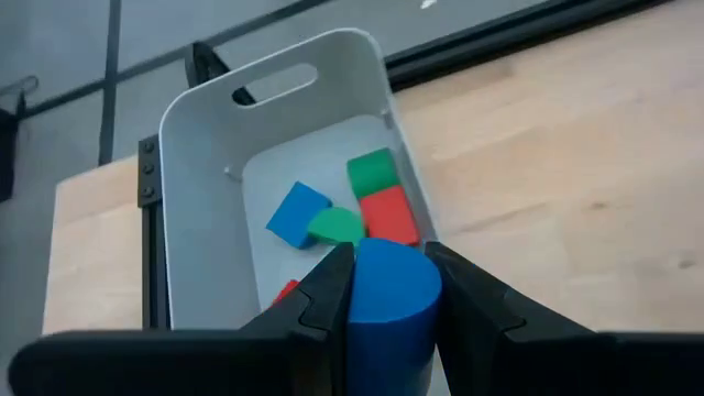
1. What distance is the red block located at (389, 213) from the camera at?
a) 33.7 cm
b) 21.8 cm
b
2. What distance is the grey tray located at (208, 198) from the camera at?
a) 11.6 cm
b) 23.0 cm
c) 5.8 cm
b
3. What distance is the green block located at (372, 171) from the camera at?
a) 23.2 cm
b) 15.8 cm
a
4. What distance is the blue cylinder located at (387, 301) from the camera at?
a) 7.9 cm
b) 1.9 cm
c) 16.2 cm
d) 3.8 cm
a
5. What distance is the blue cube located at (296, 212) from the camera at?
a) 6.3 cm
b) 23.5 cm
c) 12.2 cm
b
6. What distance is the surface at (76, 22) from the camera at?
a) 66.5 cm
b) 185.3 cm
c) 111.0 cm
b
